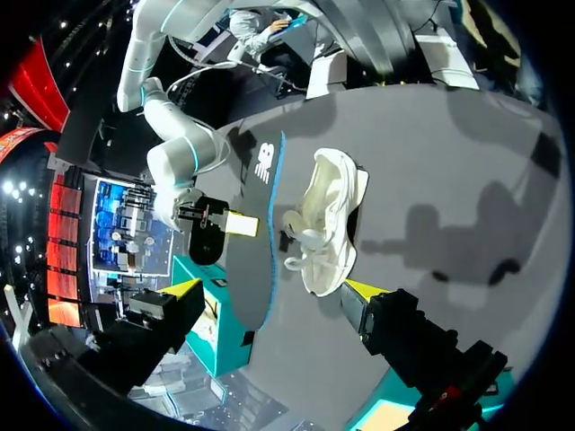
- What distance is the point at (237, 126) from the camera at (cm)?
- Relative to the camera, the point at (237, 126) sits at a depth of 75.0 centimetres.
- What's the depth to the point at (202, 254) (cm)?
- The z-distance from the camera to the point at (202, 254) is 28.9 centimetres.
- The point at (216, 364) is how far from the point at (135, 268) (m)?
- Going straight from the point at (135, 268) to the point at (216, 364) covers 5.306 metres.
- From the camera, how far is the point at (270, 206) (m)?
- Along the camera's viewing axis, the point at (270, 206) is 0.215 metres out.
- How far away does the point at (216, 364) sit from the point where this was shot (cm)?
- From the lens, the point at (216, 364) is about 39.7 centimetres away.
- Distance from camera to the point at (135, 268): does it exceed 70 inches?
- Yes
